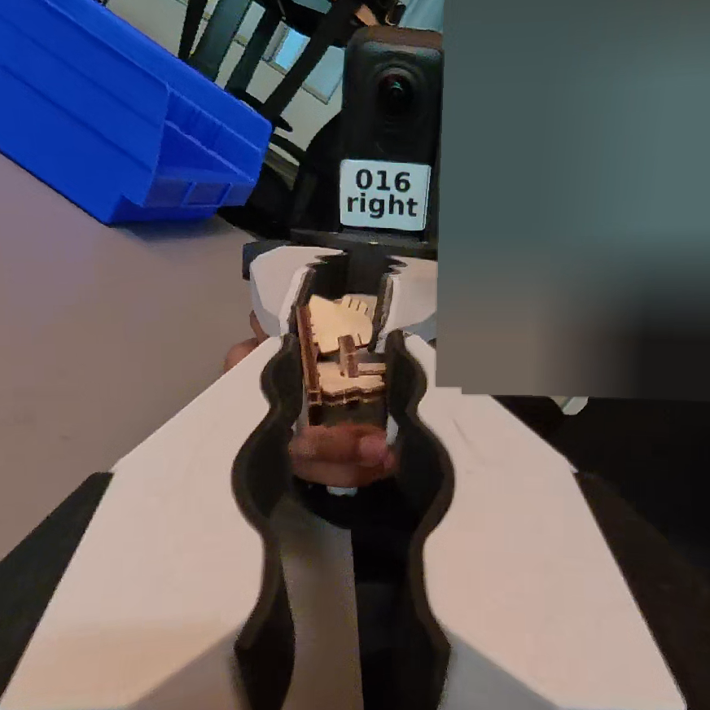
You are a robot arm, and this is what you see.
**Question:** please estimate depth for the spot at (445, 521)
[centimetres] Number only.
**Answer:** 8.4

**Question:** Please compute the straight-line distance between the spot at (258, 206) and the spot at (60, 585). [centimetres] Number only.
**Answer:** 194.5

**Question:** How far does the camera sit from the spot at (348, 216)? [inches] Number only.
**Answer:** 11.9

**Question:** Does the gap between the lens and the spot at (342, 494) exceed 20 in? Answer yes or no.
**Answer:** no

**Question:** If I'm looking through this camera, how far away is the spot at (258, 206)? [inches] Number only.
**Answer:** 76.7

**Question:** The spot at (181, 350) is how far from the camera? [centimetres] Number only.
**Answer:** 36.0

